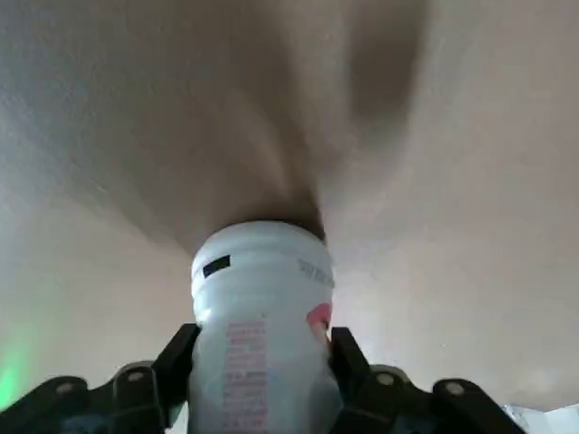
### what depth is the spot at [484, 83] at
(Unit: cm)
Roughly 10.2 centimetres

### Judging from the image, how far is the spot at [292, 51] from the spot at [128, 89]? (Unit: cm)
Roughly 4.5 centimetres

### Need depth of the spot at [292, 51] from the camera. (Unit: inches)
Roughly 3.6 inches

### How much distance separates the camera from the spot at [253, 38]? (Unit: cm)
Roughly 8.8 centimetres

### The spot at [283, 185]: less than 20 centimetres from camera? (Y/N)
Y

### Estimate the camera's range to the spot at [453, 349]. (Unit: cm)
Roughly 32.9 centimetres

